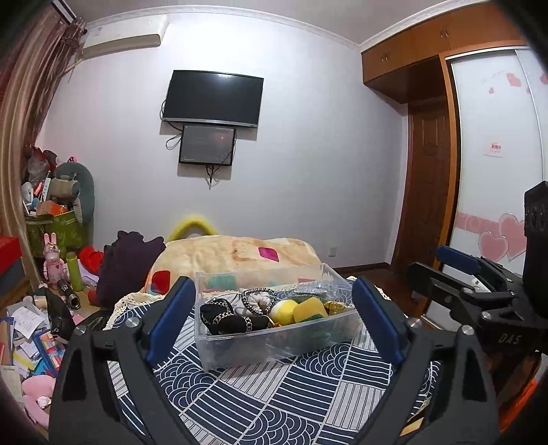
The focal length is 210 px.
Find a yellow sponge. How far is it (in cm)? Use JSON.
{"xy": [310, 308], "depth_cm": 26.0}
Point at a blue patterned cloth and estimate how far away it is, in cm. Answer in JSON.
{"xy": [291, 401], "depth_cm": 18.6}
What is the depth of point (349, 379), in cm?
21.1
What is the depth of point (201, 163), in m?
1.413
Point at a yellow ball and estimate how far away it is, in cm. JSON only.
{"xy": [284, 309], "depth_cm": 28.1}
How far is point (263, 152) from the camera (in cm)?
159.9
